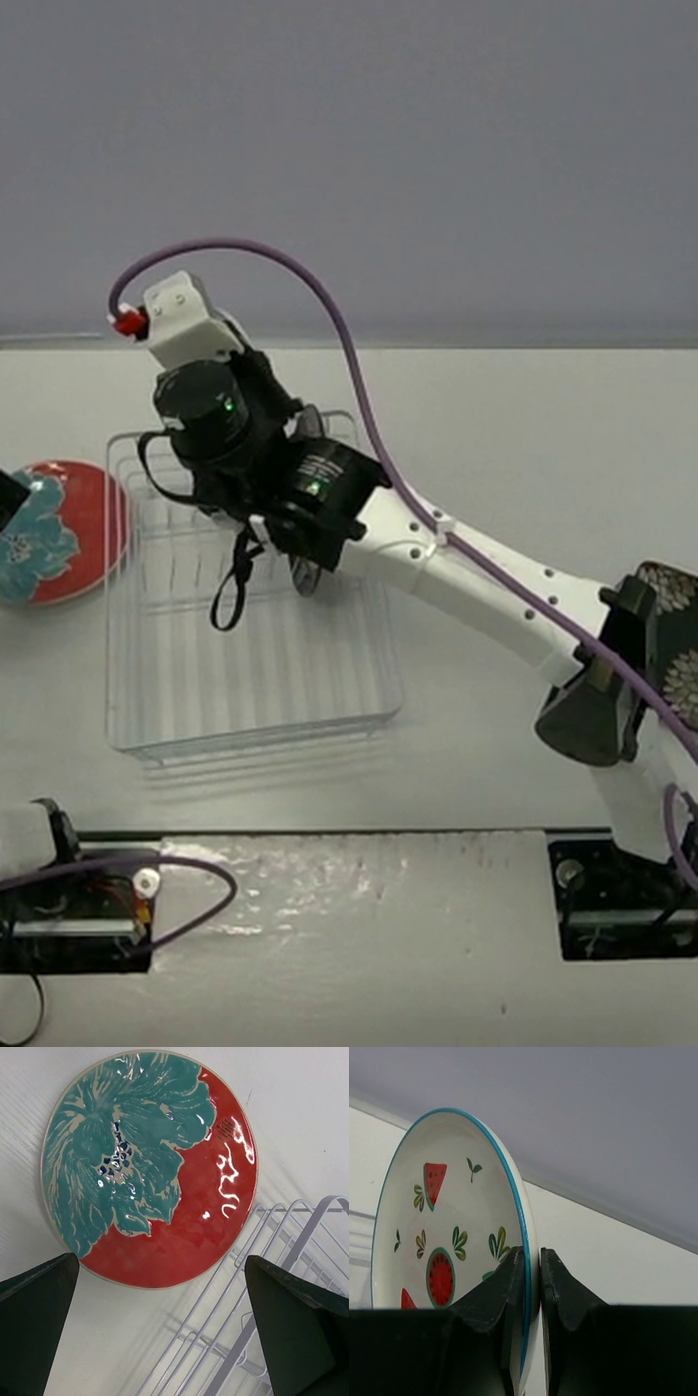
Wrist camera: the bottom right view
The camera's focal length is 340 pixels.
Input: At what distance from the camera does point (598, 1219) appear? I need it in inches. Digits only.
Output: 26.9
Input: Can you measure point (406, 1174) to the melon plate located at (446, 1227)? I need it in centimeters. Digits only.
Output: 5.3
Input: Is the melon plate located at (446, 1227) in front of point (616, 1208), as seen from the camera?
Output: yes
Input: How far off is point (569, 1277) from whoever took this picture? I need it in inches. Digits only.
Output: 4.1
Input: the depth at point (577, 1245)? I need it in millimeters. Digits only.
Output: 627
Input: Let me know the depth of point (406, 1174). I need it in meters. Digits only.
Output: 0.227
